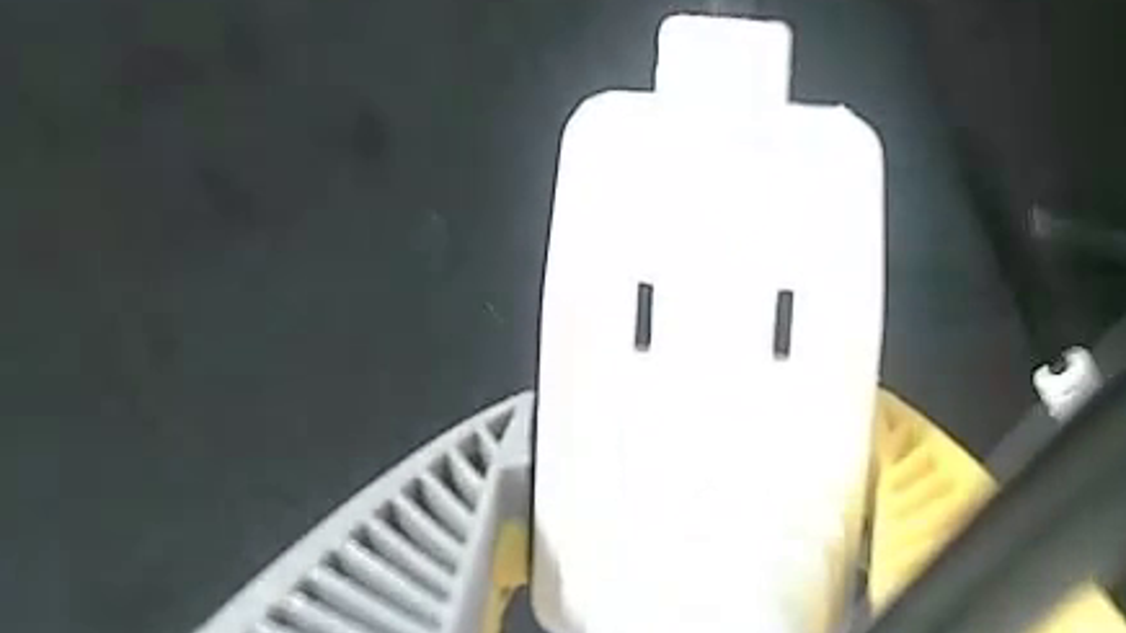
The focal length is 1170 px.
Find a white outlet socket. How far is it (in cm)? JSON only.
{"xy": [706, 313], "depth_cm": 11.2}
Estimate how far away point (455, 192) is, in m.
0.28
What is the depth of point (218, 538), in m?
0.29
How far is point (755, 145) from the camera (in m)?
0.11
